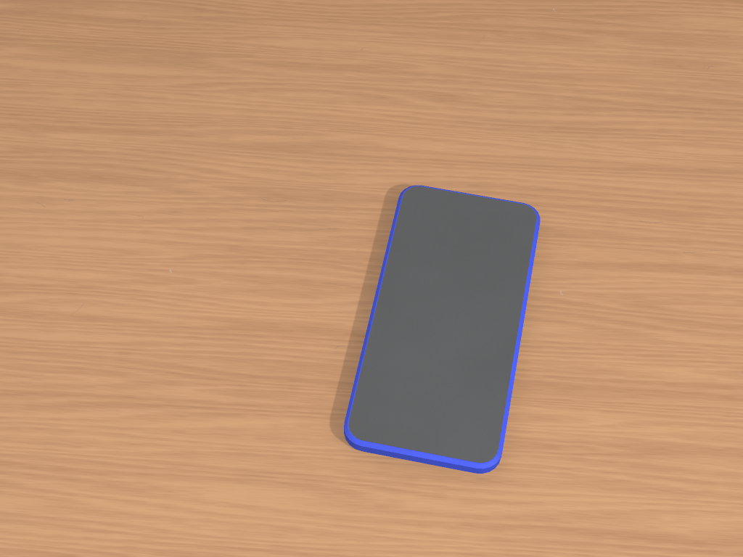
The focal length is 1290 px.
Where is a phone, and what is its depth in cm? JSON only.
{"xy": [445, 331], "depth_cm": 58.0}
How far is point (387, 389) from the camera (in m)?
0.563
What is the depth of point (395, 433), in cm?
55.2
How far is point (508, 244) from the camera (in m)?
0.606
